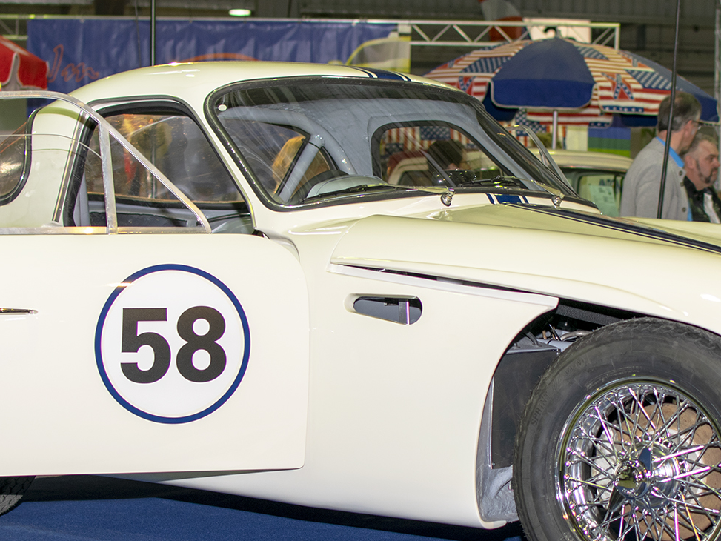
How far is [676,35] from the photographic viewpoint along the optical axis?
3.56m

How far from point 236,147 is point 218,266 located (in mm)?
503

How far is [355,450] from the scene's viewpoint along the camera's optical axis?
294 centimetres

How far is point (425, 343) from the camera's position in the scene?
2.82 metres

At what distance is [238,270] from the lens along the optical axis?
3.04 metres

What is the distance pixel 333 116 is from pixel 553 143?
8.13m

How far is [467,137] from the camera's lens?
12.3 feet

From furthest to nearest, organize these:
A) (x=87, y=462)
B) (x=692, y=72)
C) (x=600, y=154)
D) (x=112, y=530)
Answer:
(x=692, y=72)
(x=600, y=154)
(x=112, y=530)
(x=87, y=462)

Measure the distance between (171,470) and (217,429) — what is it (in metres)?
0.16

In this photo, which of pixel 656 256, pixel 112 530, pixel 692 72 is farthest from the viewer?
pixel 692 72

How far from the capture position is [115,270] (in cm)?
309

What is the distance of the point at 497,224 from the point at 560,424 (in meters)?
0.64

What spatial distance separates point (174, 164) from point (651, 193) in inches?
93.3

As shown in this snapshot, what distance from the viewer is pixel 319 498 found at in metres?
3.05

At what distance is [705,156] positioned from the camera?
5446mm

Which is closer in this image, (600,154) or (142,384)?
(142,384)

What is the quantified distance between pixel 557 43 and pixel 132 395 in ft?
23.5

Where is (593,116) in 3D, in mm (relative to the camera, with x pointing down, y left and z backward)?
(-1741, -2644, -13467)

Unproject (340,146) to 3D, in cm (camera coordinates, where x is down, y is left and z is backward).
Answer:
(-36, 6, -352)

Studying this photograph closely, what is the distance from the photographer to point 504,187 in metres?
3.58

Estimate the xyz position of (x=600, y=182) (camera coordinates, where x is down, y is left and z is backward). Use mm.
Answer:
(-630, -1723, -8516)

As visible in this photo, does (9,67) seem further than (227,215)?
Yes

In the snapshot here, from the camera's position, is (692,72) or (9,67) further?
(692,72)
